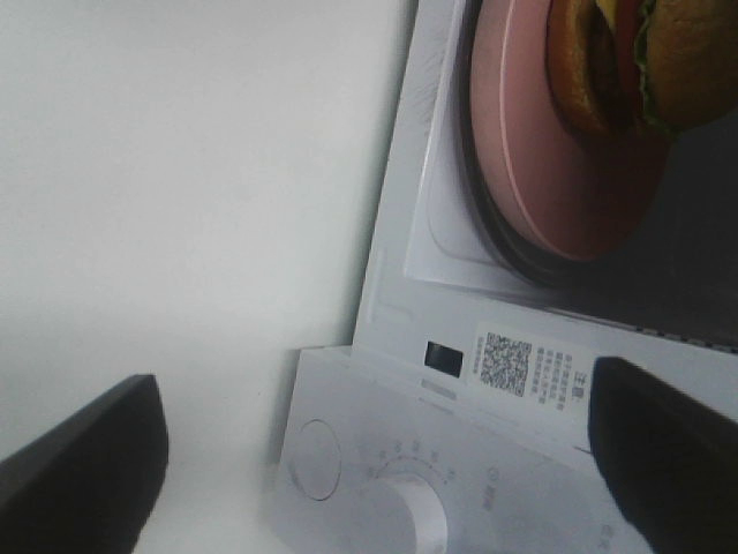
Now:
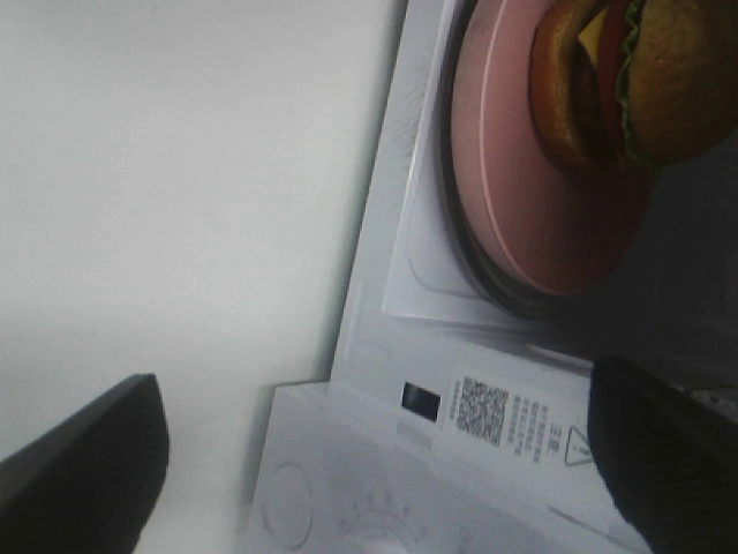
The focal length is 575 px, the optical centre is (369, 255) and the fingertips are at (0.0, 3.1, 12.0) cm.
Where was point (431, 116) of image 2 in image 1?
[449, 83]
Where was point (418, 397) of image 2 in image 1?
[440, 355]
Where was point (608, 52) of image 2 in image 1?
[625, 16]
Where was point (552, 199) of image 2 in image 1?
[569, 168]
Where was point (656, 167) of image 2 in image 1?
[674, 133]
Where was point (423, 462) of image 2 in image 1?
[449, 412]
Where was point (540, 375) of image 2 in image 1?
[563, 327]
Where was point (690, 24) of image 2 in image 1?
out of view
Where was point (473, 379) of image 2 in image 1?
[496, 334]
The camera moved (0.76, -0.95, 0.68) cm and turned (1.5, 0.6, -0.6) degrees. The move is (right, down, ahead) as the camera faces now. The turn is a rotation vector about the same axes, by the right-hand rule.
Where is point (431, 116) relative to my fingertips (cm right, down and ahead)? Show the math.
Match in image 1: (449, 83)
Lens distortion: small
With the camera's turn undone = (449, 83) rotated by (-1.5, -0.6, 0.6) degrees = (444, 100)
Shift in y = 100 - 116 = -16 px
Pixels from centre = 100 - 255 = -155 px
Depth = (focal length * move down - pixels from centre * move ahead) / shift = (575 * (-0.95) - (-155) * 0.68) / (-16) = (-546.25 - (-105.4)) / (-16) = -440.85 / (-16) = 27.6 cm
Right of the camera = (x - centre x) * depth / focal length = (431 - 369) * 27.6 / 575 = 3.0 cm
Down from the camera = (y - centre y) * depth / focal length = (116 - 255) * 27.6 / 575 = -6.7 cm
From the fingertips = (right, down, depth) - fingertips = (3.0, -6.7, 27.6) - (0.0, 3.1, 12.0) = (3.0, -9.8, 15.6) cm
Between the fingers? no
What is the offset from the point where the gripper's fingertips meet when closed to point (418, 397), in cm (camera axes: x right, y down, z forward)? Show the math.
Match in image 1: (440, 355)
Lens distortion: small
With the camera's turn undone = (440, 355) rotated by (-1.5, -0.6, 0.6) degrees = (433, 371)
Shift in y = 371 - 397 = -26 px
Pixels from centre = 371 - 255 = 116 px
Depth = (focal length * move down - pixels from centre * move ahead) / shift = (575 * (-0.95) - 116 * 0.68) / (-26) = (-546.25 - 78.88) / (-26) = -625.13 / (-26) = 24.0 cm
Right of the camera = (x - centre x) * depth / focal length = (418 - 369) * 24.0 / 575 = 2.0 cm
Down from the camera = (y - centre y) * depth / focal length = (397 - 255) * 24.0 / 575 = 5.9 cm
From the fingertips = (right, down, depth) - fingertips = (2.0, 5.9, 24.0) - (0.0, 3.1, 12.0) = (2.0, 2.8, 12.0) cm
Between the fingers? no
